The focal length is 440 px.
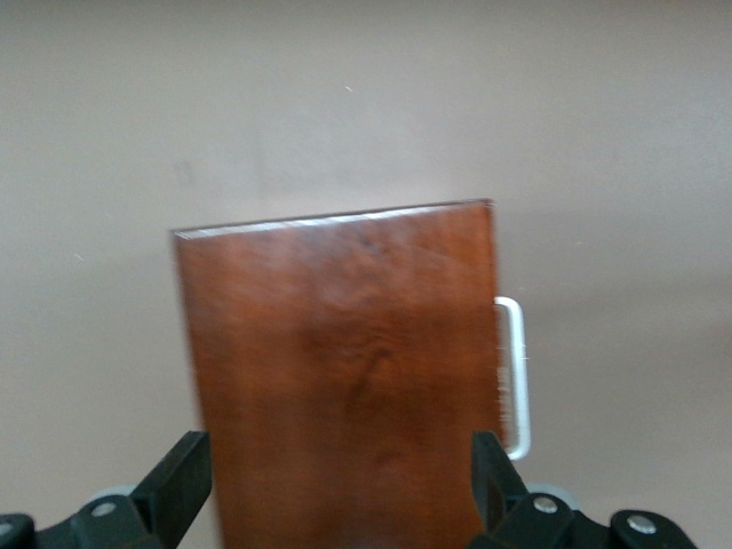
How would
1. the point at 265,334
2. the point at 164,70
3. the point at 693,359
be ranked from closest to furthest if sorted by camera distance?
the point at 265,334
the point at 164,70
the point at 693,359

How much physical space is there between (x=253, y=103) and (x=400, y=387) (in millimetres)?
388

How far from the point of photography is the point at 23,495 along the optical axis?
0.58m

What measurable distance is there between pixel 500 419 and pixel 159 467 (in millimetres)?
311

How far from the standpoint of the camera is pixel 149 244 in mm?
553

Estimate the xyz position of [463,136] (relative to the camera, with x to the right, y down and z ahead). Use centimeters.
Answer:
(11.9, -18.0, 55.7)

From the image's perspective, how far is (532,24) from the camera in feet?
1.79

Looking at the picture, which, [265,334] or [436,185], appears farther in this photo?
[436,185]

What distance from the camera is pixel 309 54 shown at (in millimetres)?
538

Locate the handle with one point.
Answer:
[517, 378]

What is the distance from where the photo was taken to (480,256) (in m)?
0.36

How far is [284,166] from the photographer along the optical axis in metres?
0.55

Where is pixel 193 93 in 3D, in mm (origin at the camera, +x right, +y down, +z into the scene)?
(-214, -227, 536)

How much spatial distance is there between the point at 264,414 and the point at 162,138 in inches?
14.65

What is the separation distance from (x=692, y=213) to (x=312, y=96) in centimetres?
51.5

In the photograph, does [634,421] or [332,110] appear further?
[634,421]

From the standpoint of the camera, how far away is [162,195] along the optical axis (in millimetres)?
547

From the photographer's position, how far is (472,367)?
0.37 metres
